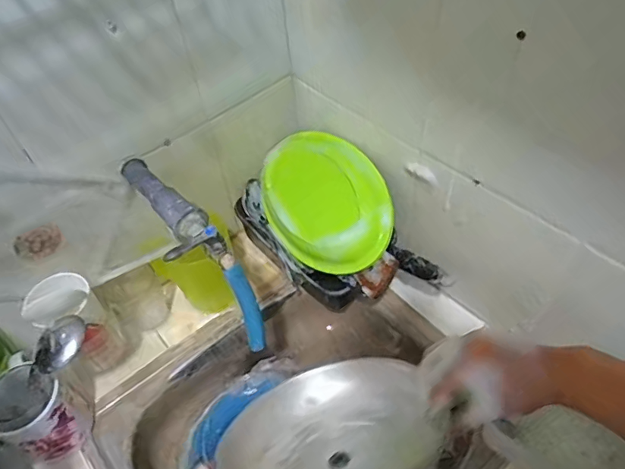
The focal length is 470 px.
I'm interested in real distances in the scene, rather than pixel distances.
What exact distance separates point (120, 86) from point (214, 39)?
0.125m

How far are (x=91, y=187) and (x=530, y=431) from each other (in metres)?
0.581

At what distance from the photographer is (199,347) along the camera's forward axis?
66.2 cm

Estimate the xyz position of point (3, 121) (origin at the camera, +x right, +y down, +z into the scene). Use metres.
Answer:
(-0.292, -0.107, 0.452)

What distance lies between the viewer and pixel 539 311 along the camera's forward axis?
54.3 cm

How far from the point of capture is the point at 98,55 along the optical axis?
0.473 m

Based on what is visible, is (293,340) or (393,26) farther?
(293,340)

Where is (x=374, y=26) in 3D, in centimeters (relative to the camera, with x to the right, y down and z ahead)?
(6.6, -21.9, 49.7)

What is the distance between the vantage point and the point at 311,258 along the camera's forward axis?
62.2 centimetres

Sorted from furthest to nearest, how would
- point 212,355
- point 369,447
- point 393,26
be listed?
1. point 212,355
2. point 393,26
3. point 369,447

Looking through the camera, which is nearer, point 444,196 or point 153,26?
point 153,26

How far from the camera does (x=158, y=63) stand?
0.523m

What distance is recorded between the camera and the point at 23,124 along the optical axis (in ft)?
1.528

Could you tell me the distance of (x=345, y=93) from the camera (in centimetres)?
59.2

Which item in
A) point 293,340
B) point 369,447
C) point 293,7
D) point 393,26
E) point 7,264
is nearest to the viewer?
point 369,447

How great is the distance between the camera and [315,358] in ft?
2.475

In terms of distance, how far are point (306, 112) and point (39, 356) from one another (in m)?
0.450

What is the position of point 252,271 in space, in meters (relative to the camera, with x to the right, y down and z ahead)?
(-0.093, 0.057, 0.733)

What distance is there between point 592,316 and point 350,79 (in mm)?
379

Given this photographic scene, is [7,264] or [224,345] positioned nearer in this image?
[7,264]

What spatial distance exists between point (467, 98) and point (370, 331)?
0.408 meters

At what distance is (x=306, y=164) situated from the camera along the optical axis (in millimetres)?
622

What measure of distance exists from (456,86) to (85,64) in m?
0.366
